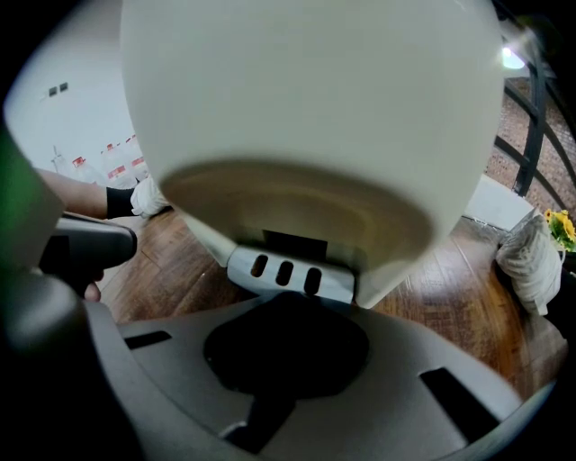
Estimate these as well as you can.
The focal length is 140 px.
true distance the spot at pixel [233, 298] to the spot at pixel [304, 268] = 0.071 m.
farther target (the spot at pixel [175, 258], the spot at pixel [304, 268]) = The spot at pixel [175, 258].
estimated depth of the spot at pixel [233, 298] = 0.111 m.
